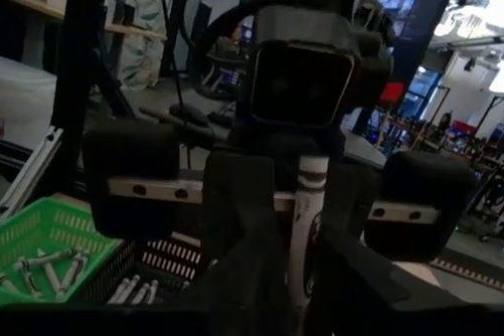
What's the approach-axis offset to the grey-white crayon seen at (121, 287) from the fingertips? The grey-white crayon seen at (121, 287) is 218 mm ahead.
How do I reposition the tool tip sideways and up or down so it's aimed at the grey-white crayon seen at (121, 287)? 179 mm left and 198 mm down in the end effector's frame.
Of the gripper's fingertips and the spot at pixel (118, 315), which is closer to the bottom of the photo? The spot at pixel (118, 315) is nearer the bottom of the photo than the gripper's fingertips.
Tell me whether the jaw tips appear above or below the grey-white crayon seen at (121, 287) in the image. In the image, the jaw tips are above the grey-white crayon seen at (121, 287).
